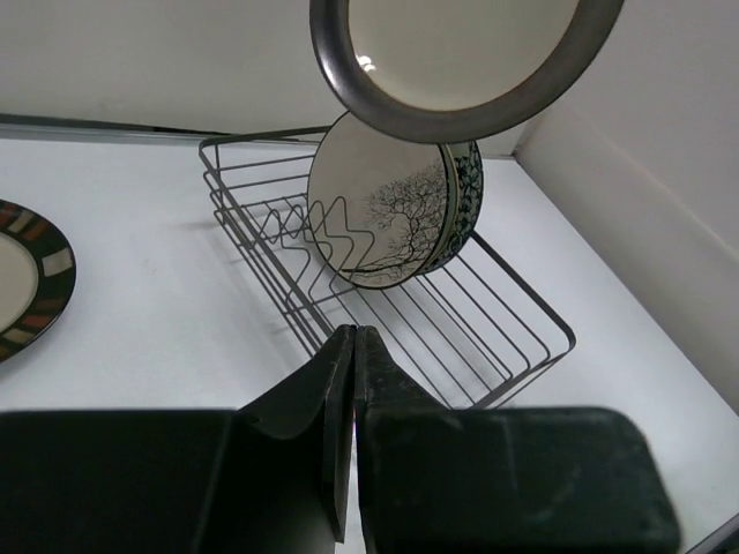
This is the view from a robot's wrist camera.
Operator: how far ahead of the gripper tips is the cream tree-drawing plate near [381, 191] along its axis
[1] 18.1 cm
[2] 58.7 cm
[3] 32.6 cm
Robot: 3
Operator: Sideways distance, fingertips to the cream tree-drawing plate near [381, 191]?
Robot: 1.7 cm right.
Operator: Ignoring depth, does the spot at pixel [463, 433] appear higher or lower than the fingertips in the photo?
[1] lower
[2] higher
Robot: 1
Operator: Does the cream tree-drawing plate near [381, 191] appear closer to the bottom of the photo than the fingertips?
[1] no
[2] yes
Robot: 1
